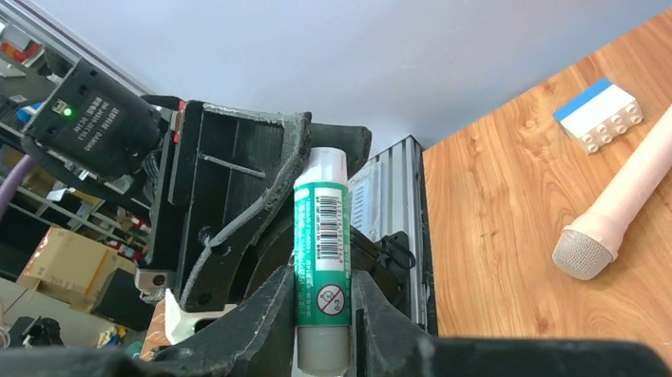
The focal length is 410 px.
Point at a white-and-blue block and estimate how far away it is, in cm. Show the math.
Position in the image: (598, 116)
Endpoints: (583, 92), (615, 136)
Apparent span = sqrt((615 - 583)^2 + (136 - 92)^2) = 54 px
True span: about 6.3 cm
Depth = focal length * true span / apparent span = 410 * 6.3 / 54 = 47.8 cm
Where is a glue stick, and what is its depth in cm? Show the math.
Position in the image: (320, 184)
Endpoints: (320, 147), (324, 376)
Apparent span = sqrt((324 - 320)^2 + (376 - 147)^2) = 229 px
True span: about 7.5 cm
Depth = focal length * true span / apparent span = 410 * 7.5 / 229 = 13.4 cm
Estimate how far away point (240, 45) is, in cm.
61.5
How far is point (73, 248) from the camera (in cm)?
353.9
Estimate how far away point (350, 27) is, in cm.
58.1
